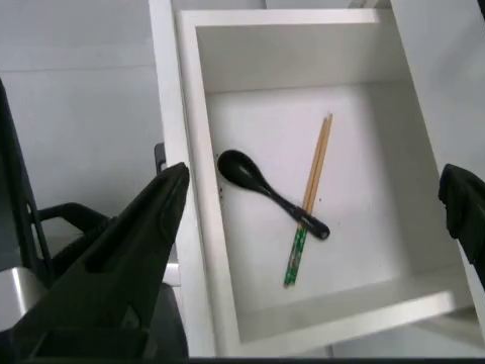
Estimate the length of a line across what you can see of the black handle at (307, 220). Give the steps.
Physical span: about 8.7 cm
Endpoints: (273, 195), (327, 236)
Span in pixels = sqrt((327 - 273)^2 + (236 - 195)^2) = 68 px
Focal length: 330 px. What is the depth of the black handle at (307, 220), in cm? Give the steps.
Depth = focal length * physical span / span in pixels = 330 * 8.7 / 68 = 42.2 cm
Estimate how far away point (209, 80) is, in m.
0.416
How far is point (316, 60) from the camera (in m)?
0.412
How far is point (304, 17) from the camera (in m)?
0.343
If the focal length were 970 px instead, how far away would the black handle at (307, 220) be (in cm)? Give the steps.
Depth = focal length * physical span / span in pixels = 970 * 8.7 / 68 = 124.1 cm
